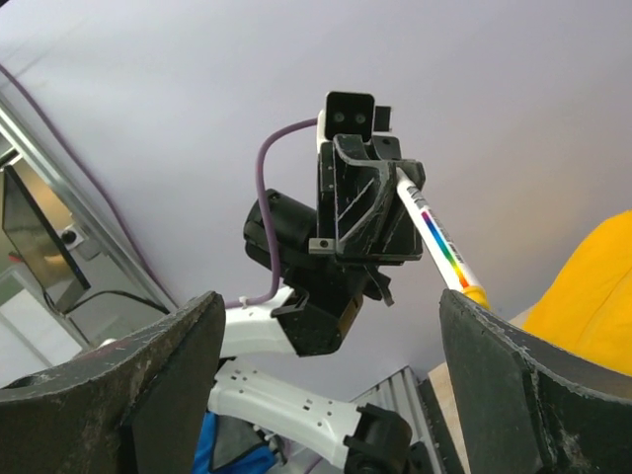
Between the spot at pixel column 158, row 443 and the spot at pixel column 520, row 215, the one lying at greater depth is the spot at pixel column 520, row 215.
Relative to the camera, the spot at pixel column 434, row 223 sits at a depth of 17.7 cm.
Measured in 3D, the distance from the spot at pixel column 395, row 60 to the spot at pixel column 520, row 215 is 35.9 cm.
